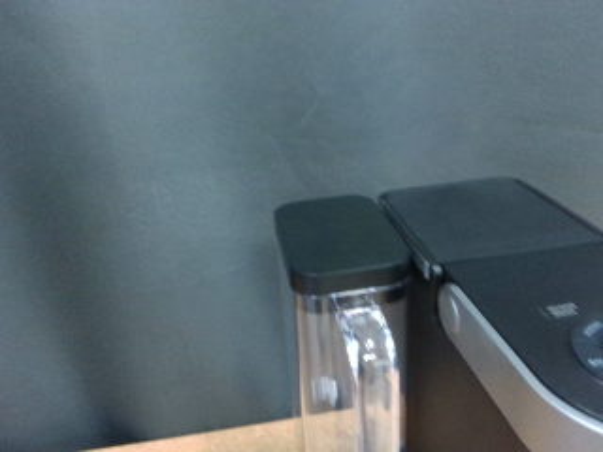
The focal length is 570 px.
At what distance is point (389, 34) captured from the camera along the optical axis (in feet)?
1.626

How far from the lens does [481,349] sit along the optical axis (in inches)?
11.39

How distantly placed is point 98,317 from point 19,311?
0.074m

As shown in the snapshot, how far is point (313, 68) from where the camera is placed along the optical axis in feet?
1.644

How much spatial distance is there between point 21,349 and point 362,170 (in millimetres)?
386

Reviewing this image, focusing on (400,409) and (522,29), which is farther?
(522,29)

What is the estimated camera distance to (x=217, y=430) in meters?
0.655

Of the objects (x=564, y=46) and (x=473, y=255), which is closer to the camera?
(x=473, y=255)

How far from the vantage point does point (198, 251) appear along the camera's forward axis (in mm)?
560

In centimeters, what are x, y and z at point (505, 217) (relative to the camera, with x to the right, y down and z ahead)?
(13.4, -0.5, 39.7)

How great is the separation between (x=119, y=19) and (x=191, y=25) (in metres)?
0.056

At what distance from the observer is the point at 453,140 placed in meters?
0.549

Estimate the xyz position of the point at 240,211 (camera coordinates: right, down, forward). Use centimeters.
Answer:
(-6.7, -1.3, 55.0)

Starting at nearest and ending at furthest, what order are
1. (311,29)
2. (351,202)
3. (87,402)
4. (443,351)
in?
(443,351)
(351,202)
(311,29)
(87,402)

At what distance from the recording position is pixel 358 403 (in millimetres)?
348

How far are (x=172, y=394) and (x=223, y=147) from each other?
0.285m

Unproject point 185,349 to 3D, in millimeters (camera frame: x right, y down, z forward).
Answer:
(-131, 130, 606)

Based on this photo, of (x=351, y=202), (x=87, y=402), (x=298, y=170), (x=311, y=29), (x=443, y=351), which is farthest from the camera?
(x=87, y=402)

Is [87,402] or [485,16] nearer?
[485,16]

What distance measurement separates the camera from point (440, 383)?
0.349 metres

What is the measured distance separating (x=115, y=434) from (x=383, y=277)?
441mm

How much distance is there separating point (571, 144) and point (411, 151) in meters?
0.154

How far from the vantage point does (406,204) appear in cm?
42.8
